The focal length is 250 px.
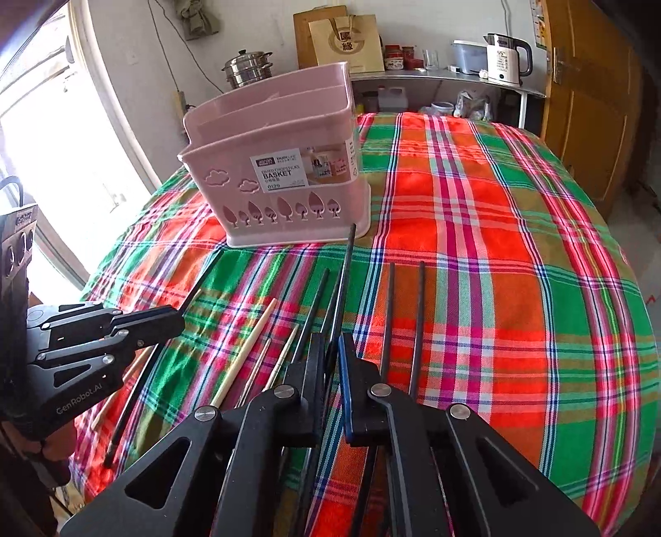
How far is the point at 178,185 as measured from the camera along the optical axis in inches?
15.94

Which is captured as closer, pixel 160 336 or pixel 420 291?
pixel 160 336

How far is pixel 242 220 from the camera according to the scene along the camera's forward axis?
221mm

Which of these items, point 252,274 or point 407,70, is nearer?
point 252,274

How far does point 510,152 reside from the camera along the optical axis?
0.273 m

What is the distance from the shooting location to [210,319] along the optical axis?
0.630ft

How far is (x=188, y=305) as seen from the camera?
0.681 ft

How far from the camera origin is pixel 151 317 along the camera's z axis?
135mm

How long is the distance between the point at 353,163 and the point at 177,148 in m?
1.429

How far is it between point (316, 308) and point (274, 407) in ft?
0.367

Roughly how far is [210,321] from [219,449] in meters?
0.151

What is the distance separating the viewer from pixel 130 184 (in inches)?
41.98

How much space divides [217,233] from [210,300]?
9.1 centimetres

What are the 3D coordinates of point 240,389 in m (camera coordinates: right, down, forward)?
(-0.059, 0.075, 0.150)

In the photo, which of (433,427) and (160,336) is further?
(160,336)

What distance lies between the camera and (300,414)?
0.224 ft

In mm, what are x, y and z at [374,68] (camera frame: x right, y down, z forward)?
(211, -966, 866)
